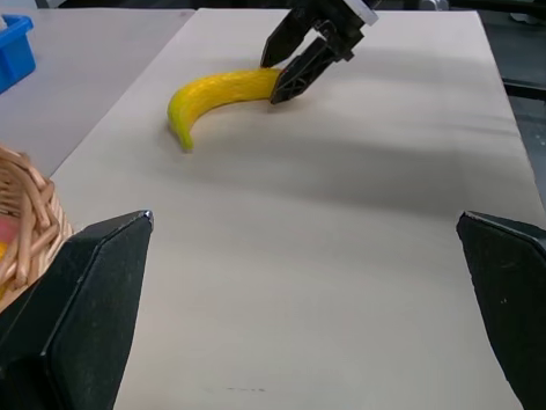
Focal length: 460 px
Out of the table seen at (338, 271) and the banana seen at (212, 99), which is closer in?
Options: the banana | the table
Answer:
the table
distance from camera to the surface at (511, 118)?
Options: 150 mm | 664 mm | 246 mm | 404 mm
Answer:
404 mm
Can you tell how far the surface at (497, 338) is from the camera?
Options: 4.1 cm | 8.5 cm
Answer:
8.5 cm
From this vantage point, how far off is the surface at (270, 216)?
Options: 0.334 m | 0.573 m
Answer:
0.334 m
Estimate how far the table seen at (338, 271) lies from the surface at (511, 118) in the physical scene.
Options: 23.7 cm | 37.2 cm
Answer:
23.7 cm
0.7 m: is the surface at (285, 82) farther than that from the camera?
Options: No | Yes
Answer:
No
